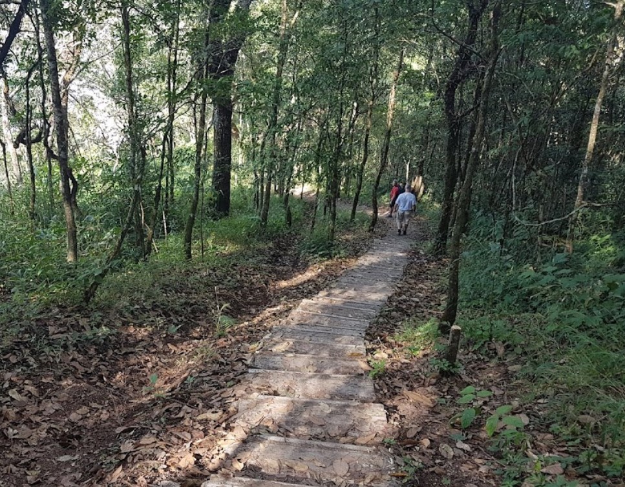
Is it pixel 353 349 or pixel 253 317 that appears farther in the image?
pixel 253 317

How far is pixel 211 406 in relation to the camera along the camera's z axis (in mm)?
4211

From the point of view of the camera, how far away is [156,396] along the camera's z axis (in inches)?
183

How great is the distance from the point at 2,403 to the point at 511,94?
11.6 m

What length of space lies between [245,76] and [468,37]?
41.6 ft

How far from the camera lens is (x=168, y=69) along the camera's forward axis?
7.66 metres

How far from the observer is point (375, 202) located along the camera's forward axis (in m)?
14.5

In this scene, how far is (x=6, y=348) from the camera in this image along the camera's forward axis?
4824mm

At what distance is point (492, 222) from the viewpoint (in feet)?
36.1

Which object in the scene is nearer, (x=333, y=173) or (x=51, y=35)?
(x=51, y=35)

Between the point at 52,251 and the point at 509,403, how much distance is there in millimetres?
7654

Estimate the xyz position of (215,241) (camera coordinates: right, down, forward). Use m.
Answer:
(-2.57, -0.05, 11.05)

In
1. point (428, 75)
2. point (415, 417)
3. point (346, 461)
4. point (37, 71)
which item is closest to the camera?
point (346, 461)

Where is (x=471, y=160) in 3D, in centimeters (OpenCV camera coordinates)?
(188, -99, 492)

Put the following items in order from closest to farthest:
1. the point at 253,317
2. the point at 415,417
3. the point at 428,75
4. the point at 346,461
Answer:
the point at 346,461 → the point at 415,417 → the point at 253,317 → the point at 428,75

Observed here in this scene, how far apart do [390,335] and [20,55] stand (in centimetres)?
937

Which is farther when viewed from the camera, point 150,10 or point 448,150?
point 448,150

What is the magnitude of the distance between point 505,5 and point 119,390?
821 cm

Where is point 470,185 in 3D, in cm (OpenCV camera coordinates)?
(192, -71, 505)

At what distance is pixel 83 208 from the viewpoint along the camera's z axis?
11086 mm

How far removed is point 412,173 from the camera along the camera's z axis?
101 feet

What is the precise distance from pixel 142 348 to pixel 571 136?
10.3m

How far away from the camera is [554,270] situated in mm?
6770
